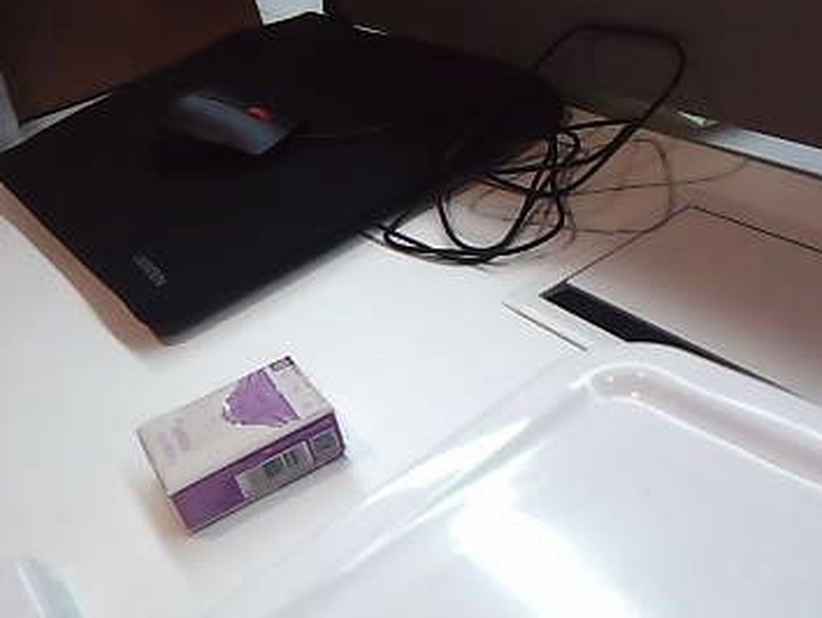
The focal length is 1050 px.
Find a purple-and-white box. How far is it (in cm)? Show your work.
Location: (251, 437)
Opposite edges: (160, 482), (324, 400)
Apparent size = √((324 - 160)² + (482 - 400)²) = 183 px
Physical size ≈ 7.4 cm
Distance from the camera = focal length × physical size / apparent size = 1050 × 7.4 / 183 = 42.5 cm
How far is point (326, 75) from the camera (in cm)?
72.8
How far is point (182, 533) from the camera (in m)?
0.44
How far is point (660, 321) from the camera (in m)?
0.45
